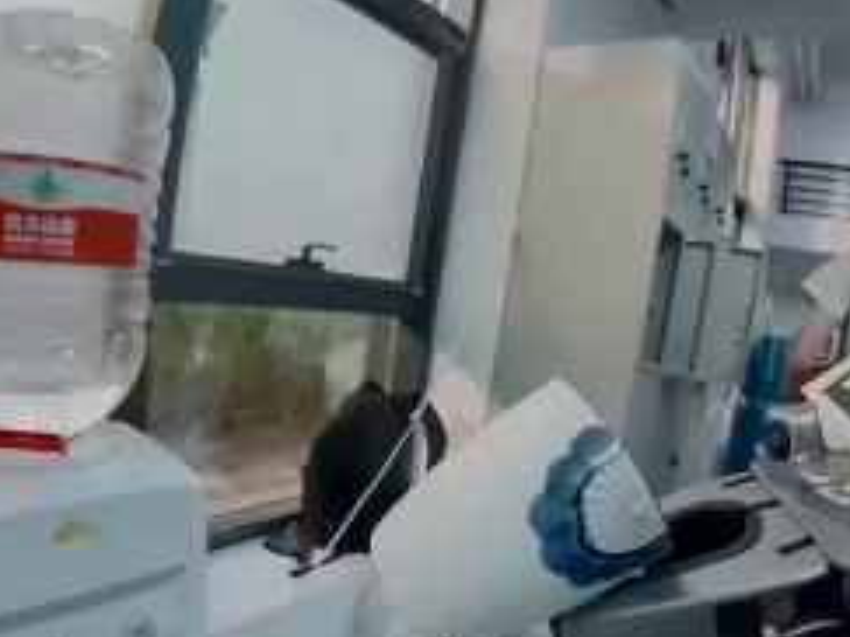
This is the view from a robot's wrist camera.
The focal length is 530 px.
**What's the range from the camera to the white cup? In mm, please. Number only.**
166

**How wide is the white cup from the gripper's point of view? In mm, please. Number only.**
67

